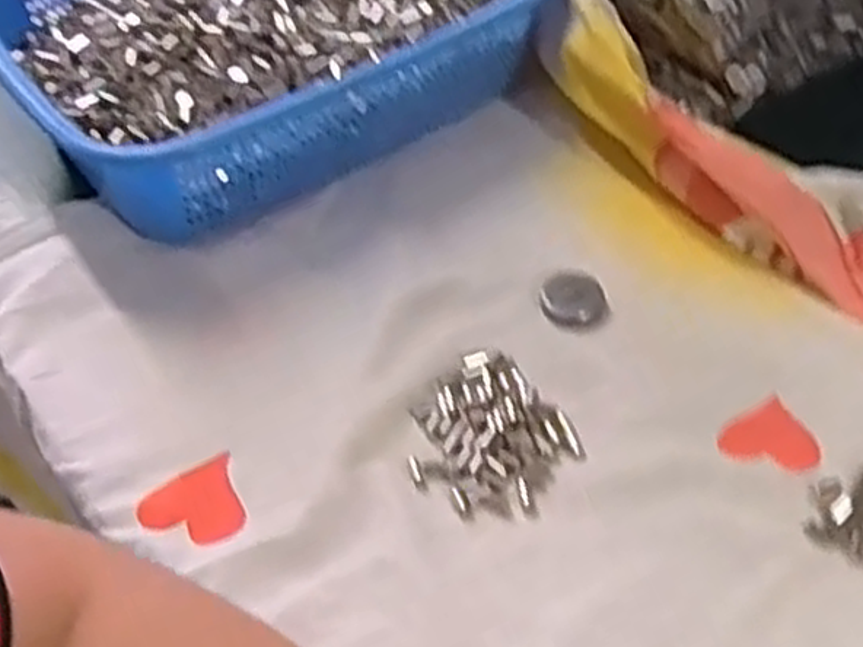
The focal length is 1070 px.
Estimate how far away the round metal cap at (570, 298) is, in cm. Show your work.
Opposite edges: (538, 302), (608, 302)
Actual size ≈ 3.4 cm
Apparent size = 608 − 538 = 70 px
Distance from the camera = focal length × actual size / apparent size = 1070 × 3.4 / 70 = 52.0 cm
